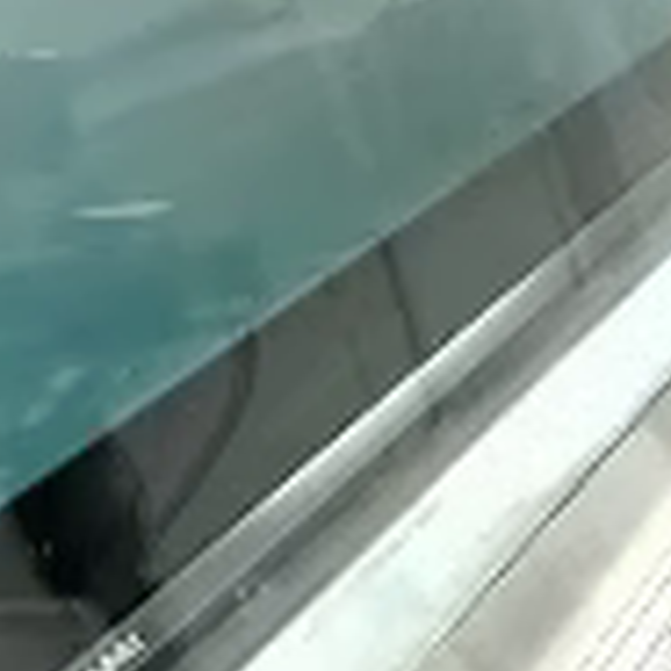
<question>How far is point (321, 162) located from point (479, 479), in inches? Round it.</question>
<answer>~4 inches</answer>
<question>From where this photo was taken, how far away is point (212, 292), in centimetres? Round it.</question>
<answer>~48 centimetres</answer>
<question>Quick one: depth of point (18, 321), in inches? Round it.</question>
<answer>~17 inches</answer>
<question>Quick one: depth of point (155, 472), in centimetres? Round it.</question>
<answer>~45 centimetres</answer>
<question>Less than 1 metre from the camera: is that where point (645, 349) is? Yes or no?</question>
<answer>yes</answer>
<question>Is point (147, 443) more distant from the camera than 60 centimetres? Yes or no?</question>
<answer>no</answer>
